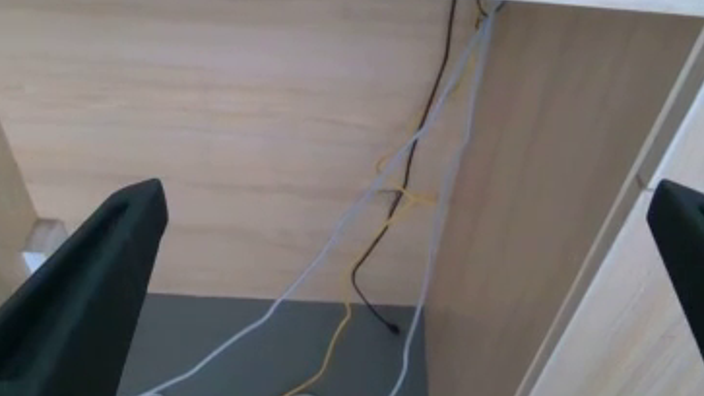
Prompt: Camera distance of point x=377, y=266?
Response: I'd say 1288 millimetres.

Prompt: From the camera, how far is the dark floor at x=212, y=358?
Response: Roughly 1289 millimetres from the viewpoint.

